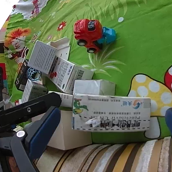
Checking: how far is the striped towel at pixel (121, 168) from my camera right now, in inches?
From the viewpoint of this photo, the striped towel at pixel (121, 168) is 3.8 in away.
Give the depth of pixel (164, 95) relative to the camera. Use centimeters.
Pixel (164, 95) lies at roughly 11.3 cm from the camera.
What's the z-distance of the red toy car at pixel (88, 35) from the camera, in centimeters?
Seen from the camera, the red toy car at pixel (88, 35) lies at a depth of 15.3 cm.
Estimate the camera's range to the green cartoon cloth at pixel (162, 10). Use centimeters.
The distance between the lens and the green cartoon cloth at pixel (162, 10) is 12.1 cm.
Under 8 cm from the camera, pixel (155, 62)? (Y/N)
N.
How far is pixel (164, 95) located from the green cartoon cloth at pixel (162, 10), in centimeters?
As the crow flies, pixel (164, 95) to the green cartoon cloth at pixel (162, 10) is 11.2 cm.
